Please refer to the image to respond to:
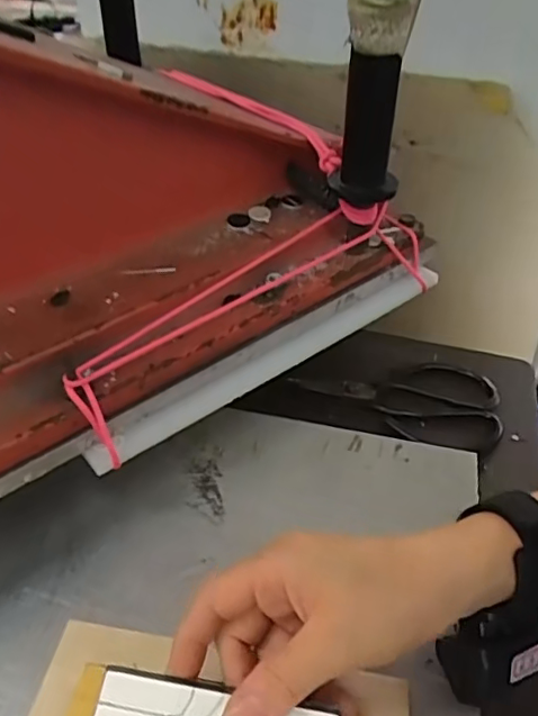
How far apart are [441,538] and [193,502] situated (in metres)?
0.180

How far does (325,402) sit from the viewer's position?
1.719ft

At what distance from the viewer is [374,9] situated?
1.151 feet

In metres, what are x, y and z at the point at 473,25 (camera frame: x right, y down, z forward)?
(0.157, -0.257, 0.476)

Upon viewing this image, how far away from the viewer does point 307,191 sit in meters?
0.495

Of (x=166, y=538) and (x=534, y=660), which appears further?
(x=166, y=538)

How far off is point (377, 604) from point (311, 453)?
6.80 inches

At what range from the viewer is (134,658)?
32.4 cm

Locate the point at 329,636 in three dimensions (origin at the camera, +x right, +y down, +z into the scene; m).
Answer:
(0.026, 0.122, 0.277)

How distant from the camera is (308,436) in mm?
457

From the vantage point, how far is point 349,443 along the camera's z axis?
455mm

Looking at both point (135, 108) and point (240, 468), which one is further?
point (240, 468)

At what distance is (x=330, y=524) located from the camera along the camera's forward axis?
40.8 cm

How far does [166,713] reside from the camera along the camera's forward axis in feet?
0.929

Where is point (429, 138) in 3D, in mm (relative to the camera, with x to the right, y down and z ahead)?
(165, -227, 640)

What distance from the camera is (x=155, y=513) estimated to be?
0.413 metres

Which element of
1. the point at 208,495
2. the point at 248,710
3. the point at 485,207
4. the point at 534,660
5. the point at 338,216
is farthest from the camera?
the point at 485,207

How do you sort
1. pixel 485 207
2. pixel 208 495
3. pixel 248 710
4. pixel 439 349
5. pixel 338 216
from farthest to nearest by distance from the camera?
pixel 485 207 → pixel 439 349 → pixel 338 216 → pixel 208 495 → pixel 248 710

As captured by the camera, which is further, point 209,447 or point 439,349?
point 439,349

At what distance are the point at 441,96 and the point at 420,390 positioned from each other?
1.074 feet

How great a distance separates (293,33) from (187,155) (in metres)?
0.387

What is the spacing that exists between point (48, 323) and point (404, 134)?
442 millimetres

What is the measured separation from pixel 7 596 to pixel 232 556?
0.432 ft
